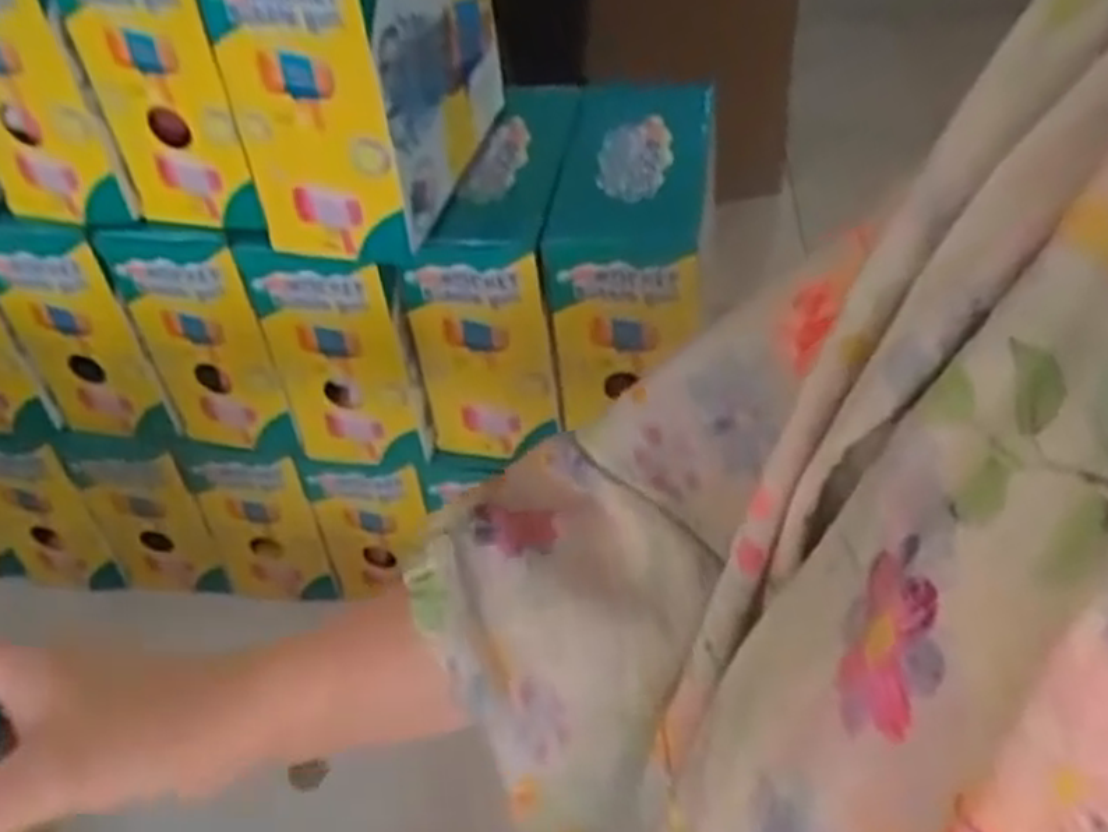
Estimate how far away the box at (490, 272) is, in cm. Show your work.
Edges: (511, 87), (487, 458)
True size ~ 22.8 cm
Size in the image = sqrt((511 - 487)**2 + (458 - 87)**2) = 372 px
Focal length ~ 1110 px
Depth = focal length * true size / size in the image = 1110 * 22.8 / 372 = 68.0 cm
